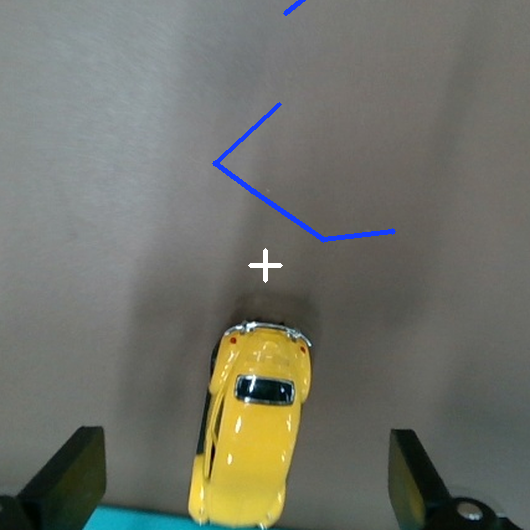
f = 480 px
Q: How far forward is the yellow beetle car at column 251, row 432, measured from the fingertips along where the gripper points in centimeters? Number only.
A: 2.8
